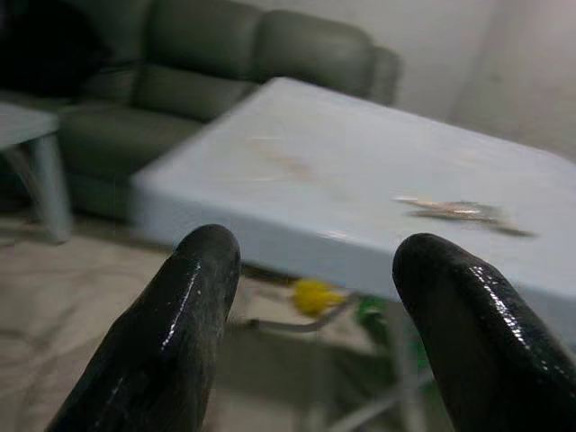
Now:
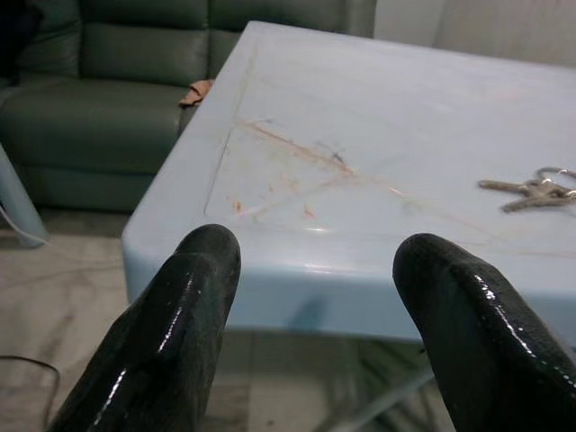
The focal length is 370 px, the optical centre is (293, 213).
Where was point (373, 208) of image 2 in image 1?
[300, 201]
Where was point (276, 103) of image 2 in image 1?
[266, 134]
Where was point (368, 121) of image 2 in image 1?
[333, 156]
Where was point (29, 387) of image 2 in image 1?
[22, 364]
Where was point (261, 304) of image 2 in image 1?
hidden
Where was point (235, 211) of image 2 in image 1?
[201, 185]
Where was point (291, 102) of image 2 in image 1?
[278, 135]
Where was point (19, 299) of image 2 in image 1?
[33, 285]
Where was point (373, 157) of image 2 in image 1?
[320, 176]
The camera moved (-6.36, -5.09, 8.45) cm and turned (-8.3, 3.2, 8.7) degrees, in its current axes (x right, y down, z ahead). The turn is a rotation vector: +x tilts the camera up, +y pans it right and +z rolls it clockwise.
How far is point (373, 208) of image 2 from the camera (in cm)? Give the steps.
Match in image 1: (300, 201)
Lens distortion: small
Without the rotation = (300, 201) rotated by (8.3, -3.2, -8.7) degrees = (273, 148)
Disparity in x = 273 - 373 = -100 px
Pixels from centre = 273 - 293 = -20 px
Depth = (focal length * move right - pixels from centre * move ahead) / disparity = (370 * (-6.36) - (-20) * 8.45) / (-100) = (-2353.2 - (-169)) / (-100) = -2184.2 / (-100) = 21.8 cm
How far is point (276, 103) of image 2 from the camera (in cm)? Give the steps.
Match in image 1: (266, 134)
Lens distortion: small
Without the rotation = (266, 134) rotated by (8.3, -3.2, -8.7) degrees = (227, 82)
Disparity in x = 227 - 276 = -49 px
Pixels from centre = 227 - 293 = -66 px
Depth = (focal length * move right - pixels from centre * move ahead) / disparity = (370 * (-6.36) - (-66) * 8.45) / (-49) = (-2353.2 - (-557.7)) / (-49) = -1795.5 / (-49) = 36.6 cm
